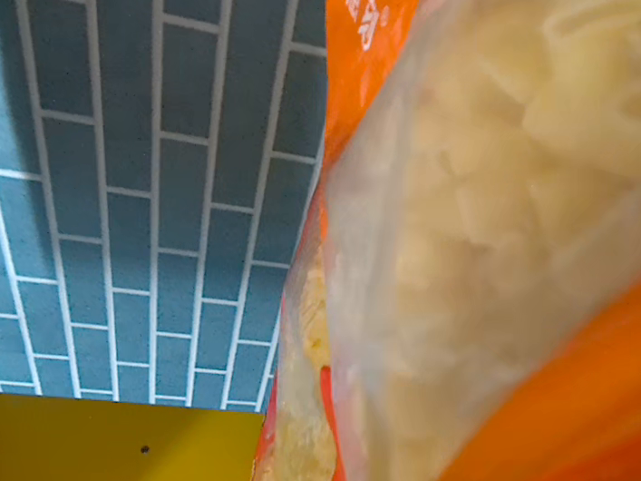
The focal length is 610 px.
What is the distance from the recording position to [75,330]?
0.650m

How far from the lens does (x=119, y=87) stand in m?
0.443

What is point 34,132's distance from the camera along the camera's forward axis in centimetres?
47.2

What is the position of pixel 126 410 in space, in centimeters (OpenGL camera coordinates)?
(-14.8, -12.5, -50.8)

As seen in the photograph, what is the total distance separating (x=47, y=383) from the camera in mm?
719

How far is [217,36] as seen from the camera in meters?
0.413

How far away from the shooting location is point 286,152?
1.576ft

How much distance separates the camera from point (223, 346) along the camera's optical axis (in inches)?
26.32

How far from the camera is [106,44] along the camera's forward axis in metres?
0.419

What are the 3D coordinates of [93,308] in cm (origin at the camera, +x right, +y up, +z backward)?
(-21.3, -6.1, -62.3)

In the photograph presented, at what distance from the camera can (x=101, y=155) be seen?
486mm
